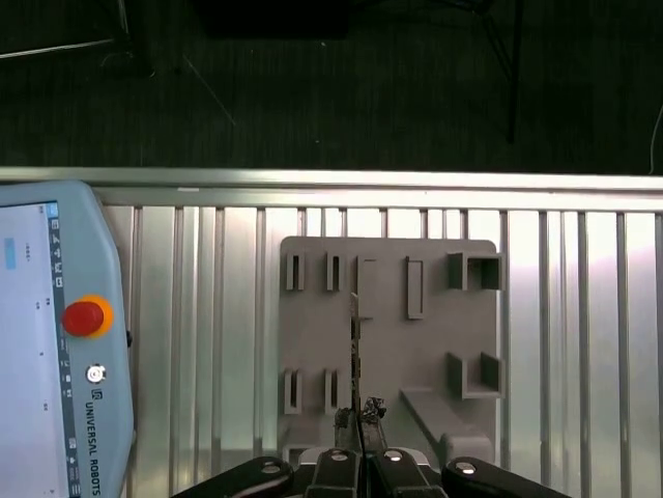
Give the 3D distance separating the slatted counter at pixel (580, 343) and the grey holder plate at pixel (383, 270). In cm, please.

I get 20.8 centimeters.

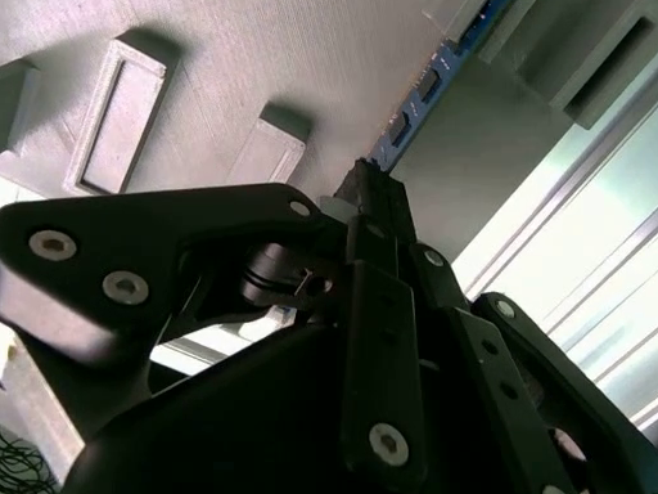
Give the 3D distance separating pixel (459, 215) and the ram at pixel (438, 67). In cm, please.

I get 5.8 centimeters.

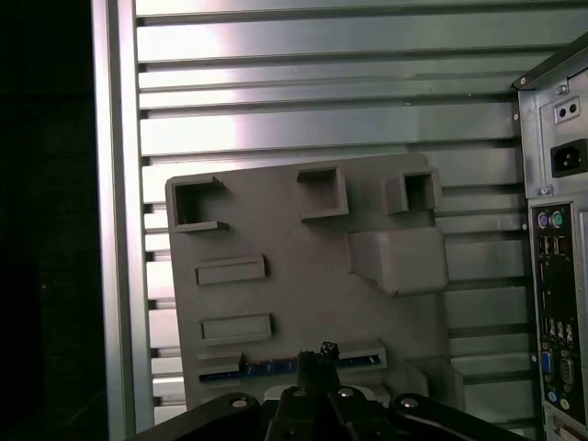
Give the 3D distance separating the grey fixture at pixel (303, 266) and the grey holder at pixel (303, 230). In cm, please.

I get 3.0 centimeters.

